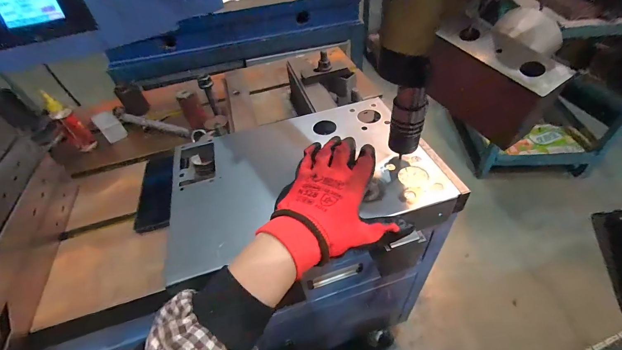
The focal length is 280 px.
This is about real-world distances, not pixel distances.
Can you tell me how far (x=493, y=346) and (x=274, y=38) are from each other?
4.571 ft

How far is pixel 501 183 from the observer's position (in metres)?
1.221

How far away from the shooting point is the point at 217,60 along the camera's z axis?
3.824ft

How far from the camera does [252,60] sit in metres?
1.195

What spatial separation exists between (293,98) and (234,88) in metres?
0.139

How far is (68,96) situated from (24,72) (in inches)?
4.38

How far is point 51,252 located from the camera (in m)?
0.439

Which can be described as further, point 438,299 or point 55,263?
point 438,299

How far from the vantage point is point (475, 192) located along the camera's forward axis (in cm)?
130.1

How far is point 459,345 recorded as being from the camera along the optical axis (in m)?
0.961

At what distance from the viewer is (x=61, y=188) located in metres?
0.495

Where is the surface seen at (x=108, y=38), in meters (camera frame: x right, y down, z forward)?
(-0.653, -0.440, 0.916)

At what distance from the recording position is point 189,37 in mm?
1083

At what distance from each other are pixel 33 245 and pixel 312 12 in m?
1.061

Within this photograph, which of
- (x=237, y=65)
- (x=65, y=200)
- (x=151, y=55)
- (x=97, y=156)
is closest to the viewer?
(x=65, y=200)

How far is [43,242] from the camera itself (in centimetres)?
42.9

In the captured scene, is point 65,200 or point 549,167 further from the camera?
point 549,167

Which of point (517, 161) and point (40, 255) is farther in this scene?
point (517, 161)

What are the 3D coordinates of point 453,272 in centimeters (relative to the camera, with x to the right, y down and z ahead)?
(55.7, 37.9, 111.0)

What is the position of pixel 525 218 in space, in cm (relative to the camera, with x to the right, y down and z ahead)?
(86.1, 17.3, 114.3)

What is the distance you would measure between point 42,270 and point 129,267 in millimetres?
109

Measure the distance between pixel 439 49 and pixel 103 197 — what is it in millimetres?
600

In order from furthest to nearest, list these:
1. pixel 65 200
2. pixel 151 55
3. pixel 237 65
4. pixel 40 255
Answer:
pixel 237 65
pixel 151 55
pixel 65 200
pixel 40 255
